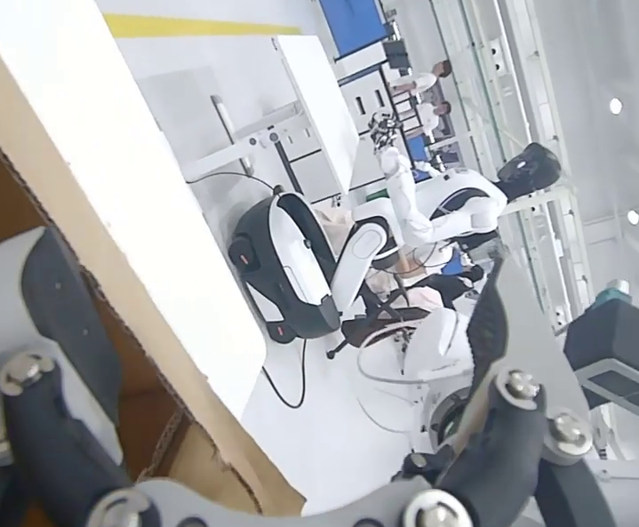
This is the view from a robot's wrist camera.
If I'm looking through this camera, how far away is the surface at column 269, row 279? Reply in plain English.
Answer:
I'd estimate 1.89 metres.
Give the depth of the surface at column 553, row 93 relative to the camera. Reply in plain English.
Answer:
Around 5.65 metres.
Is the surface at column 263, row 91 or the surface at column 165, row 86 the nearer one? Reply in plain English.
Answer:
The surface at column 165, row 86 is closer.
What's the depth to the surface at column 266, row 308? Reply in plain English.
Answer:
That's 2.05 metres.
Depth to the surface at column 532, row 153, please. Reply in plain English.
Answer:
That's 1.79 metres.
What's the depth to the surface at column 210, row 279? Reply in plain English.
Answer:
Its depth is about 0.61 metres.
